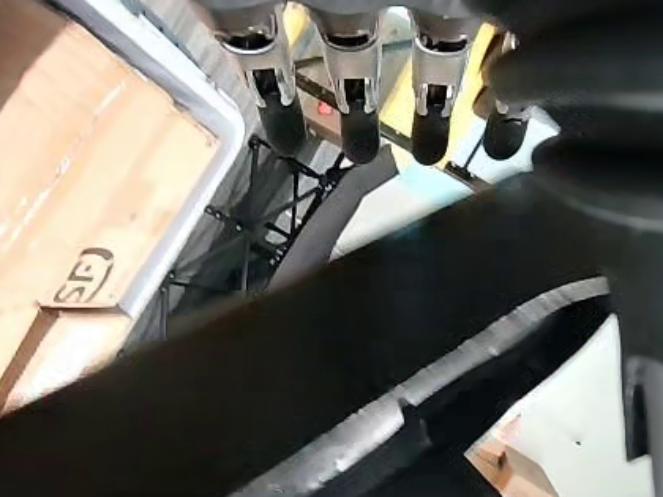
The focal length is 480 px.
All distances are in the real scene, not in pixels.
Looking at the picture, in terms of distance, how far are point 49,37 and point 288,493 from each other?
0.377 m

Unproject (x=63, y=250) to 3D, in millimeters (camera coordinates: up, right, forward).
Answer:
(-1, -258, 516)

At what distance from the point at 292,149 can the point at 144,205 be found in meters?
0.461

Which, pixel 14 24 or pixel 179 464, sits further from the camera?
pixel 14 24

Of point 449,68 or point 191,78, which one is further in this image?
point 191,78

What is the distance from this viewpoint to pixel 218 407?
9.6 cm

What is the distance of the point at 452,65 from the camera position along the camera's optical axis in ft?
0.396

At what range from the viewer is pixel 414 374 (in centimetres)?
9.6

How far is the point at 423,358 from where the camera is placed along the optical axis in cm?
9.7

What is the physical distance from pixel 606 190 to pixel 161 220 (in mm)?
642

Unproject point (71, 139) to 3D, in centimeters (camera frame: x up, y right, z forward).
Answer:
(9.3, -21.5, 43.9)

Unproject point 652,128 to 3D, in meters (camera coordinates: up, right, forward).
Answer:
(0.013, 0.035, 0.046)

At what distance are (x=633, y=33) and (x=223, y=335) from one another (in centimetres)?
8.9

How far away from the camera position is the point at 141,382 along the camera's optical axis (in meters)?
0.104

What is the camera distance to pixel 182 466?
0.307ft

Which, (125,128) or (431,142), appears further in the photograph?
(125,128)

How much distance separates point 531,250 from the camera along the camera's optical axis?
0.367 feet

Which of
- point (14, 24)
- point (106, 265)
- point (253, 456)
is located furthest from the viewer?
point (106, 265)

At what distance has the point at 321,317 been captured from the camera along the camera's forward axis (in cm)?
10.4

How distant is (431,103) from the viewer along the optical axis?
137 mm

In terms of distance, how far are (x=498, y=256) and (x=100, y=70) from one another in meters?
0.409

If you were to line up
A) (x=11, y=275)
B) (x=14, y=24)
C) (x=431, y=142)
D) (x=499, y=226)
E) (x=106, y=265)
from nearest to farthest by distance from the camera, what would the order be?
(x=499, y=226) → (x=431, y=142) → (x=14, y=24) → (x=11, y=275) → (x=106, y=265)

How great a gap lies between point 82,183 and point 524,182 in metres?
0.454
